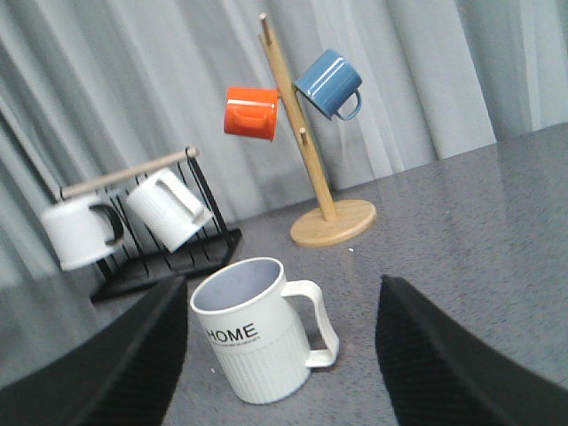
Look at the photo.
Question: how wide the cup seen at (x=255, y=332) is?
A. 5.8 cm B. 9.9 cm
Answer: B. 9.9 cm

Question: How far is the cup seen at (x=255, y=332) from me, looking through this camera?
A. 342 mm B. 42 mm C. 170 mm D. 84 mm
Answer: A. 342 mm

